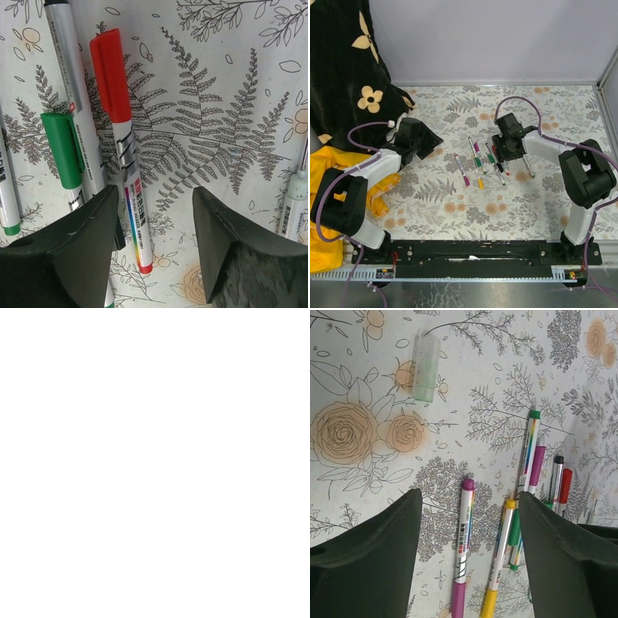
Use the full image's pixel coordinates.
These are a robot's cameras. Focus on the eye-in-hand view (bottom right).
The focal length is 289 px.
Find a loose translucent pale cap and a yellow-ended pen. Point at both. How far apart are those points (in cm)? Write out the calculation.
Loose translucent pale cap: at (425, 367), depth ≈ 19.0 cm
Yellow-ended pen: at (495, 570), depth ≈ 29.8 cm
Offset in the image plane ≈ 18.4 cm
Depth offset = 29.8 - 19.0 = 10.8 cm
Distance = sqrt(offset in the image plane^2 + depth offset^2) = sqrt(18.4^2 + 10.8^2) = 21.3 cm
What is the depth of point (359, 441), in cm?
18.2
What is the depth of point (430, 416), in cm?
21.1
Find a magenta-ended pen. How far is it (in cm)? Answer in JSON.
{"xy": [462, 551], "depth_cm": 25.8}
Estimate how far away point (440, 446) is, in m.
0.223
